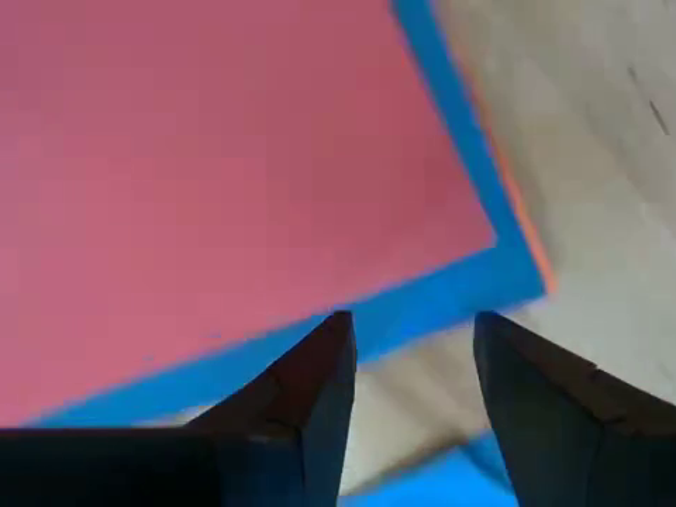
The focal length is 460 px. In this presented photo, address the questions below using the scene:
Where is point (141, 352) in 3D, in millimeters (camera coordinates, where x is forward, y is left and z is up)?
(181, 74, -38)

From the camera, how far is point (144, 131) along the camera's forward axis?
0.142m

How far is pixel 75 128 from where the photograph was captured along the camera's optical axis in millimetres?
147

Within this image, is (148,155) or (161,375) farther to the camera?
(161,375)

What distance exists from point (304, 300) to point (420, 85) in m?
0.076

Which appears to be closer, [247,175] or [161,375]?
[247,175]

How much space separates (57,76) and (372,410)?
0.147 m

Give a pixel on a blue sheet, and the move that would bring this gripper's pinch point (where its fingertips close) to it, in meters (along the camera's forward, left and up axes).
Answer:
[457, 288], offset (0.031, -0.016, 0.009)

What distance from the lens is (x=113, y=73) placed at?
136 millimetres

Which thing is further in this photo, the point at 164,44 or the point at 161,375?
the point at 161,375

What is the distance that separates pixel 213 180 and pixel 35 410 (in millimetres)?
147

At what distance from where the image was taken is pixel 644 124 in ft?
0.352

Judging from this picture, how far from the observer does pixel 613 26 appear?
0.101 meters

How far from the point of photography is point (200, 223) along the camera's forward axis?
0.151 m

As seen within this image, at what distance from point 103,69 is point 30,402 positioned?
0.153 metres

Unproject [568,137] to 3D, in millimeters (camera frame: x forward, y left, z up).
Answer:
(113, -59, 30)

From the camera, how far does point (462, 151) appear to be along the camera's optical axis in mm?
121

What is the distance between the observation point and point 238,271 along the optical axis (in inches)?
6.09
